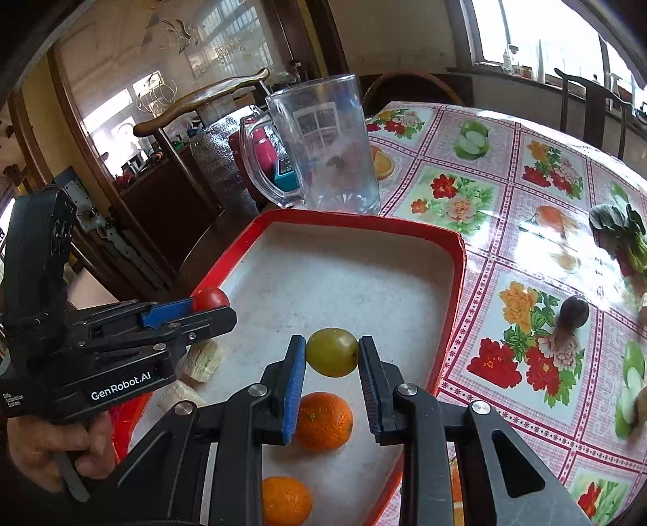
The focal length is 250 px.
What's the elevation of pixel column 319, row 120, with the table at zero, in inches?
approximately 4.6 inches
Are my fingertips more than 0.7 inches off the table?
yes
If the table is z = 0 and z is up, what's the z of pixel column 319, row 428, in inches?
approximately 1.3 inches
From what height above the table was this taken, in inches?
approximately 6.4 inches
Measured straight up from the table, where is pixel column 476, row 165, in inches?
approximately 0.7 inches
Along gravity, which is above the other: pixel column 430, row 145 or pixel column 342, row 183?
pixel column 342, row 183
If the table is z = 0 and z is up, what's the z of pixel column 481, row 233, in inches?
approximately 0.0 inches
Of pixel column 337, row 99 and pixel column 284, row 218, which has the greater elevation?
pixel column 337, row 99
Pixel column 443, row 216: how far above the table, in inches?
approximately 0.0 inches
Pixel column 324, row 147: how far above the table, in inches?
approximately 3.6 inches
